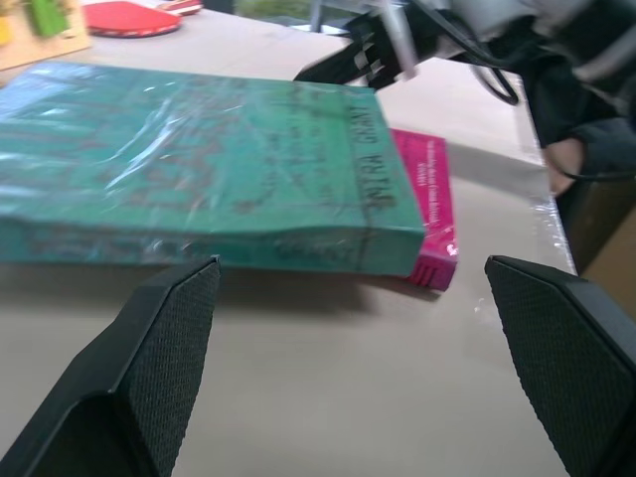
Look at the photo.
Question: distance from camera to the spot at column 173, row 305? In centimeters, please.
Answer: 7.3

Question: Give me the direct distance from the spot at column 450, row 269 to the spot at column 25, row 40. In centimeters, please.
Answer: 44.9

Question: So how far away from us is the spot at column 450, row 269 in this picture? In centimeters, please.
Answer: 19.7

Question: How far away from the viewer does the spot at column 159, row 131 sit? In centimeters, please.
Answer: 20.5

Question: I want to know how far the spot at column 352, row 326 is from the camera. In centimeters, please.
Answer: 18.7

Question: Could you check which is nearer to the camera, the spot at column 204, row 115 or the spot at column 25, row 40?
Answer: spot at column 204, row 115

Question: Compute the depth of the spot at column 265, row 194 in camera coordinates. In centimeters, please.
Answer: 17.4

